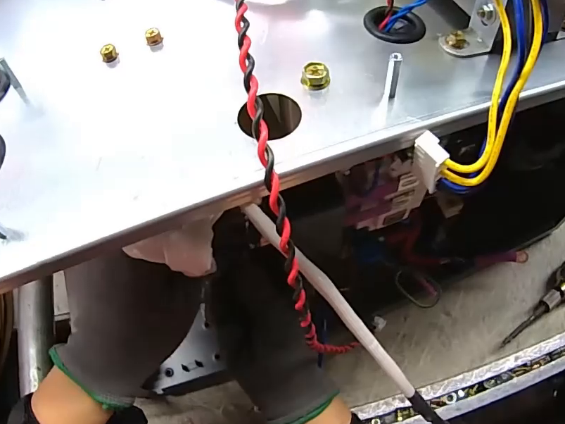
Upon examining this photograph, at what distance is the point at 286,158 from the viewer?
0.153 metres

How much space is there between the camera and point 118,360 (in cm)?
22.6

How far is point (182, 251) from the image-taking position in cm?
17.6

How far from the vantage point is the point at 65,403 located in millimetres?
216

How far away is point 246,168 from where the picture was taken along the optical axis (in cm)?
15.2

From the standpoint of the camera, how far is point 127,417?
283mm

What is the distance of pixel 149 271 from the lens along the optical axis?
0.226 meters
